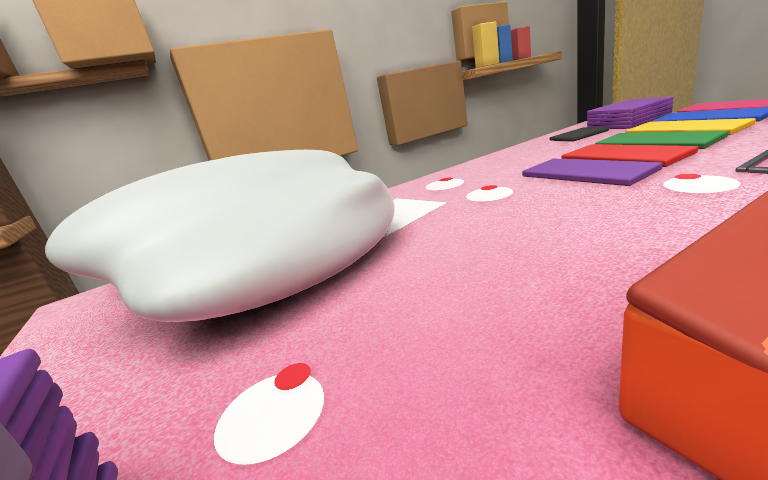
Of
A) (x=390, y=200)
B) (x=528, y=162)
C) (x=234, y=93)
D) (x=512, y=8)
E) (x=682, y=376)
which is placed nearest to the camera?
(x=682, y=376)

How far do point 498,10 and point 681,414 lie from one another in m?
1.99

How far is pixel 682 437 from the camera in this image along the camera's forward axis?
199 millimetres

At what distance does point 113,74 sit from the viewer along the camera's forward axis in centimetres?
106.6

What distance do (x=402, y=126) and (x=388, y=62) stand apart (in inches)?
11.19

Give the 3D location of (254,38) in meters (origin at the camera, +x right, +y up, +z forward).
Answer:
(-0.433, 0.674, 1.212)

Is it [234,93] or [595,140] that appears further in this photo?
[234,93]

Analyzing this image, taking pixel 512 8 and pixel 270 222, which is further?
pixel 512 8

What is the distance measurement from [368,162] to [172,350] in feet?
4.41

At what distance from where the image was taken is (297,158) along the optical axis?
1.797 feet

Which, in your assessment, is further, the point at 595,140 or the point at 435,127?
the point at 435,127

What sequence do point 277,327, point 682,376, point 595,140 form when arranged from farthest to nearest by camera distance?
point 595,140
point 277,327
point 682,376

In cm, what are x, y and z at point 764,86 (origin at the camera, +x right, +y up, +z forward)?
(199.8, 80.6, 190.3)

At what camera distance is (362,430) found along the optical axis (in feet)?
0.88

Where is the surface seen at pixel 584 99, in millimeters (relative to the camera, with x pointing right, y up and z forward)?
(1120, 785, 2025)

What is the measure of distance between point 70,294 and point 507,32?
2007mm

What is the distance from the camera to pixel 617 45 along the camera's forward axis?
1.57m

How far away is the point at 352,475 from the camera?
0.24 meters

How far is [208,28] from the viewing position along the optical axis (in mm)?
1244

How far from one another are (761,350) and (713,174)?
590 millimetres

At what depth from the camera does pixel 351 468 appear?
24.1 cm

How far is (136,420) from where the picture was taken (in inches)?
12.77

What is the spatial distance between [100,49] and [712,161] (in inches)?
56.73
